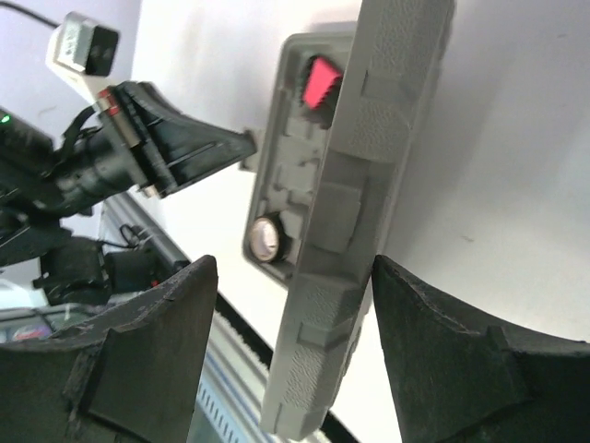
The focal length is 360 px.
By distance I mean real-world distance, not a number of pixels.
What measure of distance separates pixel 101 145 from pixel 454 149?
27.6 cm

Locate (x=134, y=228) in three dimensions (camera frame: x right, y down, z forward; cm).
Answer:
(-27.7, 1.2, 60.5)

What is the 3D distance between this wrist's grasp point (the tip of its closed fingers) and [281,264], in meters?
0.171

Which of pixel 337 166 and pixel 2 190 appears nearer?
pixel 337 166

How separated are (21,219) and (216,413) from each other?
295 mm

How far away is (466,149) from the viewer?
0.217m

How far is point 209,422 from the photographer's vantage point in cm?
43.6

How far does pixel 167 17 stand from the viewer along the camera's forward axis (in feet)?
1.768

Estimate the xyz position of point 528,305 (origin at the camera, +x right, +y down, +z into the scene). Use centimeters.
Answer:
(12.4, 4.5, 19.2)

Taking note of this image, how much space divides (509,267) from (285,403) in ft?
0.472

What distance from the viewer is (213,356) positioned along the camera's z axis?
0.433 metres

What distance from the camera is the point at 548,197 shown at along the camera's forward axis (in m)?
0.186

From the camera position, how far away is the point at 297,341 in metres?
0.133

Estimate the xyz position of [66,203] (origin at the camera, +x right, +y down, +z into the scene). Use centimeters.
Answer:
(-21.1, -1.6, 32.6)

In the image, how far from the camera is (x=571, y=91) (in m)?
0.179

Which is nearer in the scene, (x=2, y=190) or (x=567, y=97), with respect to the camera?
(x=567, y=97)

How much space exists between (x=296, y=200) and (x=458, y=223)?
13.8cm

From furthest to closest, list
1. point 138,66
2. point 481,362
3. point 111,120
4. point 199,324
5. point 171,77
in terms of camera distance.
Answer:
point 138,66 → point 171,77 → point 111,120 → point 199,324 → point 481,362

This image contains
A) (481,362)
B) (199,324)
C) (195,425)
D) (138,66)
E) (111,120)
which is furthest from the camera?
(138,66)

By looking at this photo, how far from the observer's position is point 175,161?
1.026 ft

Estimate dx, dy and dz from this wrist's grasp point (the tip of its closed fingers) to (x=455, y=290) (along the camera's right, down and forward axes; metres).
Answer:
(0.099, 0.026, 0.072)

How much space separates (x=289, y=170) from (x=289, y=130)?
3.4 cm

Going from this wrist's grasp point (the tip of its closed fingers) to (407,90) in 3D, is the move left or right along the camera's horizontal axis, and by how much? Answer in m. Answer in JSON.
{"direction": "right", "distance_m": 0.037}

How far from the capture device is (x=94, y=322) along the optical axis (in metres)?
0.082

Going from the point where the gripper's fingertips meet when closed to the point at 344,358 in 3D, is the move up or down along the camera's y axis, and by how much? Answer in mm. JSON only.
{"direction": "down", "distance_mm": 36}

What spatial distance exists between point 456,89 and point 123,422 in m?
0.235

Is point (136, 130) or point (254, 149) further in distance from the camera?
point (254, 149)
